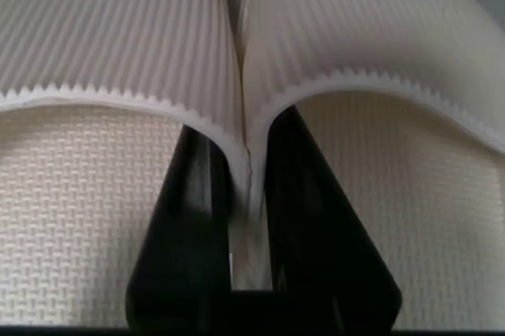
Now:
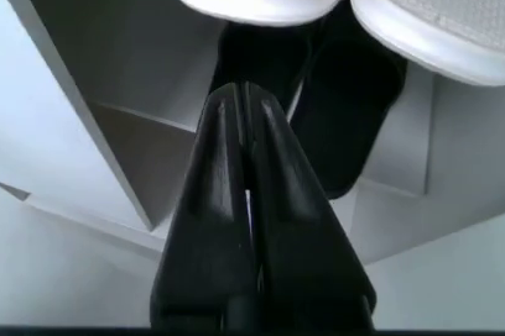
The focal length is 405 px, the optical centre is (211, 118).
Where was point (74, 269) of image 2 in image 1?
out of view
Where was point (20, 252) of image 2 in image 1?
out of view
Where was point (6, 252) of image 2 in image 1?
out of view
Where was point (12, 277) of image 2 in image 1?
out of view
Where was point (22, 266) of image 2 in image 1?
out of view
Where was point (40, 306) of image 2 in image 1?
out of view
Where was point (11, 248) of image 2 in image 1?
out of view
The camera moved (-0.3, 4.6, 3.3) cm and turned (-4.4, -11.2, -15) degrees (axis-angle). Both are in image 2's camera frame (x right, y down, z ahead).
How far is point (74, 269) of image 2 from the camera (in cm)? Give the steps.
Match in image 1: out of view, so can't triangulate
Depth by eye ≈ 74.7 cm
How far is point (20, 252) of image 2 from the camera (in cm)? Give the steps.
Match in image 1: out of view, so can't triangulate
Depth by eye ≈ 77.9 cm
